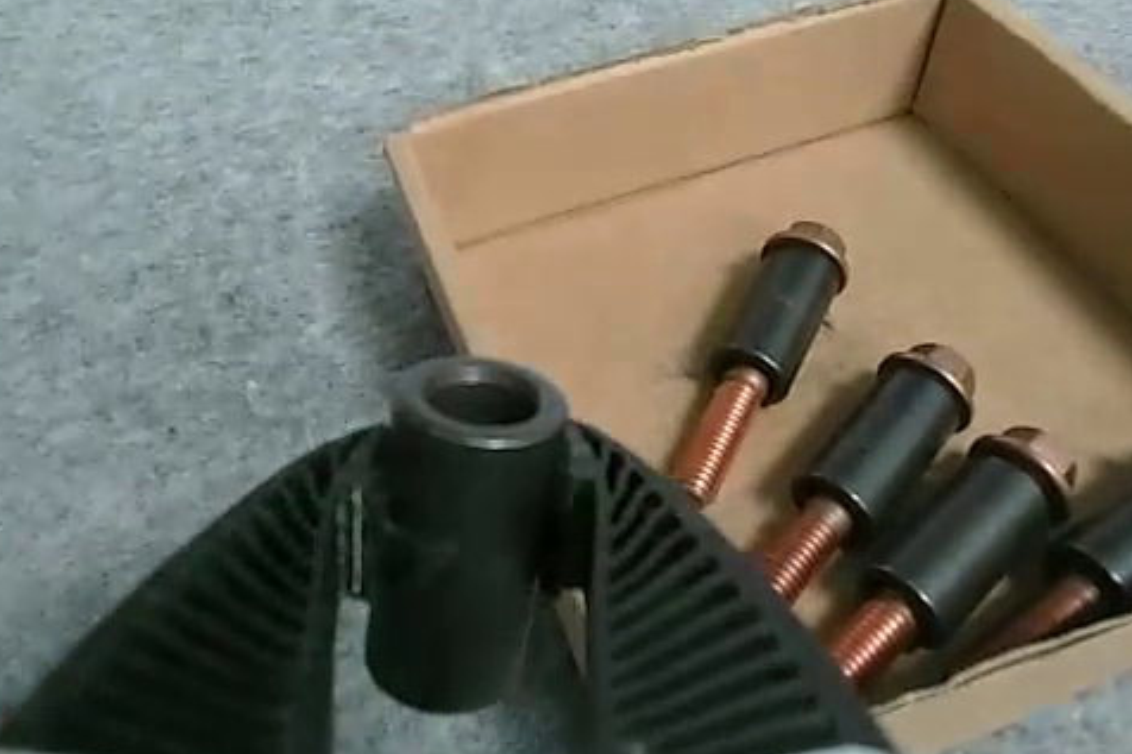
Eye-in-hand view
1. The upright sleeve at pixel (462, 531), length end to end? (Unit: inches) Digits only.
1.6
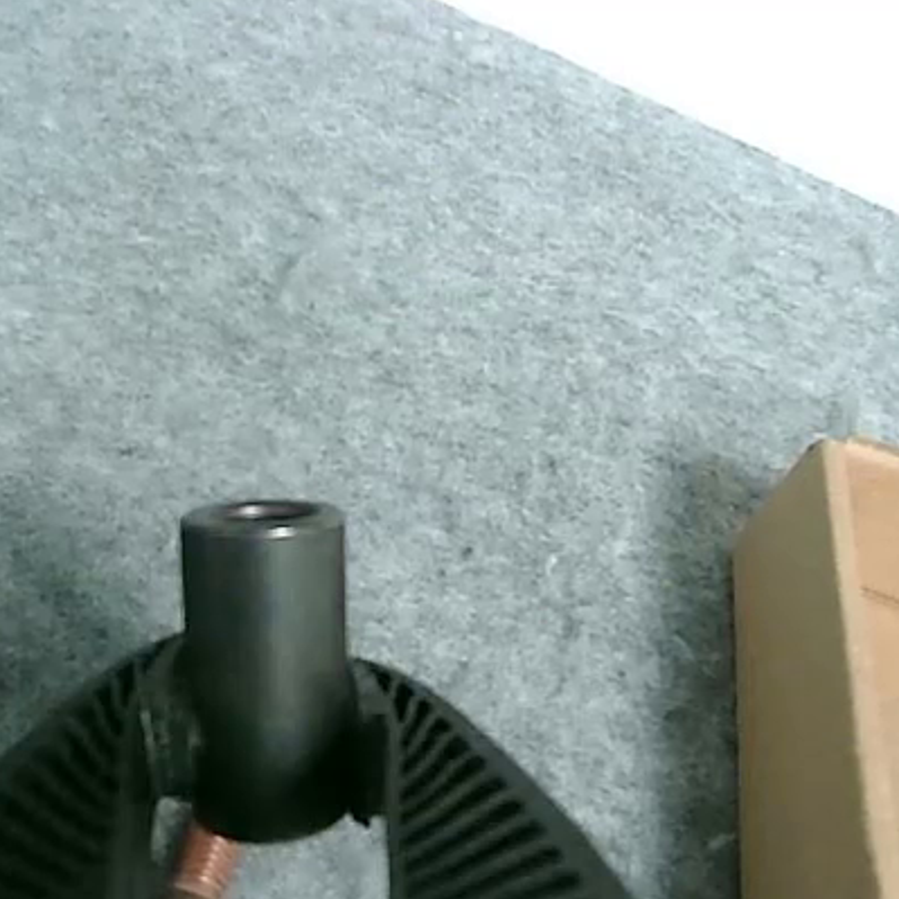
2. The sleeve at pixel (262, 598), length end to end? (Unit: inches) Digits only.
1.5
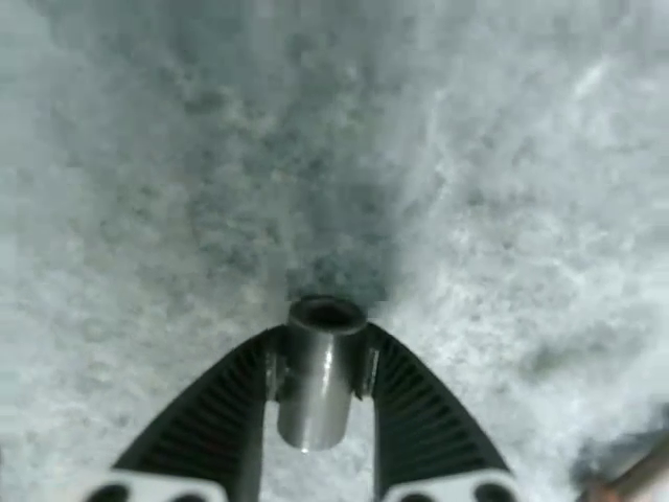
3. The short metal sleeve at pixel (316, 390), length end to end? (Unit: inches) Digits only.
1.5
